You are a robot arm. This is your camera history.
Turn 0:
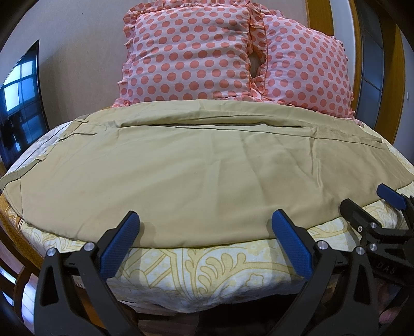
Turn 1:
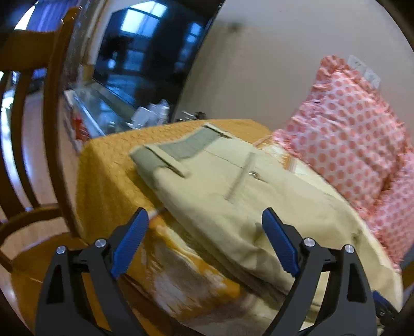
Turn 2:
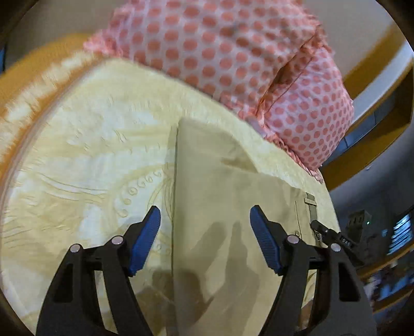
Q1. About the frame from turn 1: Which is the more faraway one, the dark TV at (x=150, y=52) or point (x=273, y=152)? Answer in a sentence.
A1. The dark TV at (x=150, y=52) sits farther back.

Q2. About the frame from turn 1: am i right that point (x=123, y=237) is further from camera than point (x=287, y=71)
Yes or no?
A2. No.

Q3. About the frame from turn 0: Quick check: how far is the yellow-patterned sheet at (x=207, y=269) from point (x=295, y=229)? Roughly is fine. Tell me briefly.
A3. Roughly 6 cm.

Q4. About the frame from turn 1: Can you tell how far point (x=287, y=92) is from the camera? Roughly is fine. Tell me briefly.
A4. Roughly 54 cm.

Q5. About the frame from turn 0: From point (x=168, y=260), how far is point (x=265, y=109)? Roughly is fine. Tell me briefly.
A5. About 35 cm.

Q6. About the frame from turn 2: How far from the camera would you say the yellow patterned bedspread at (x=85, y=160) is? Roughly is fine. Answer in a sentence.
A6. I'd estimate 12 cm.

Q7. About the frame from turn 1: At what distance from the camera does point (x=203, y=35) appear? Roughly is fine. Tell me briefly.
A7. 48 cm.

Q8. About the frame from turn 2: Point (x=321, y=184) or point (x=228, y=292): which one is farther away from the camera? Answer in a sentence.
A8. Point (x=321, y=184) is the farther one.

